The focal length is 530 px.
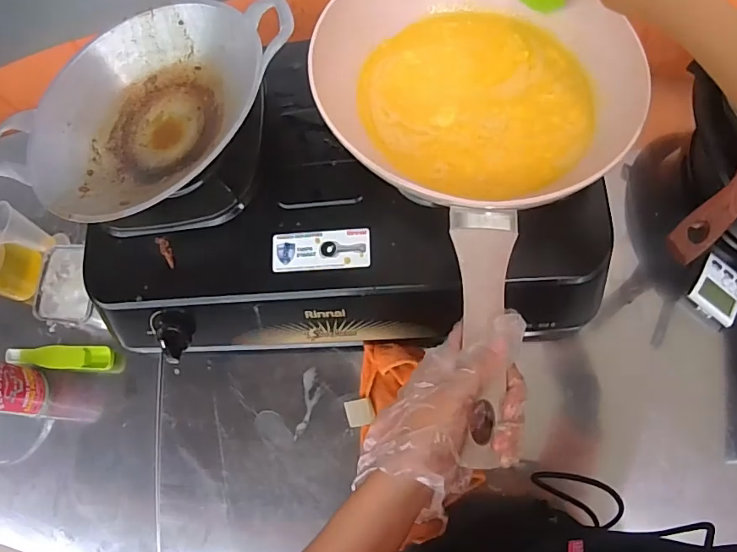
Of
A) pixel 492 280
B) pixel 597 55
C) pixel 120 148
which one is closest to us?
pixel 492 280

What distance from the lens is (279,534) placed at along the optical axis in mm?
538

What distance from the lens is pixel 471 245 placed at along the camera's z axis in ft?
1.271

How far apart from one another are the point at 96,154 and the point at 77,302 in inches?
8.02

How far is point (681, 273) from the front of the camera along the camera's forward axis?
58.5 centimetres

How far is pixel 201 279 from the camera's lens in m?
0.529

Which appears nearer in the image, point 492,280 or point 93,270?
point 492,280

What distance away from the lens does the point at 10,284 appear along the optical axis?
26.39 inches

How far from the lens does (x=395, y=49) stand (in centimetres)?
50.9

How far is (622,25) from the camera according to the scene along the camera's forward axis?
1.359ft

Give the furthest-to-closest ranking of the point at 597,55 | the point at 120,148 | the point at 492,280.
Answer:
the point at 120,148 > the point at 597,55 > the point at 492,280

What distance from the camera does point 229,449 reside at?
578mm

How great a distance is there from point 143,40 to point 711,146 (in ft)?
2.186

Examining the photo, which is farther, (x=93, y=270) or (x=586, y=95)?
(x=93, y=270)

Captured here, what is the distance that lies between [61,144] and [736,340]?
2.935 ft

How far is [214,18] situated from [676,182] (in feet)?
2.010

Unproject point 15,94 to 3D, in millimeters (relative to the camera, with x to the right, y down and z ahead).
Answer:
(-737, -391, 863)

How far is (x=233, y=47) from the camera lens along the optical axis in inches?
20.24

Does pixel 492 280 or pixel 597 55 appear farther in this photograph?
pixel 597 55

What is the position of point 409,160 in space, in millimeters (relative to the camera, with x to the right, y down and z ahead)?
(37, -107, 473)

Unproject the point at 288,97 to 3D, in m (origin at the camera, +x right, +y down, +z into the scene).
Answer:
(-0.093, -0.207, 0.576)

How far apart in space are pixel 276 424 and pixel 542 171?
15.60 inches

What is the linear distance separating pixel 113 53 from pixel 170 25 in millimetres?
80
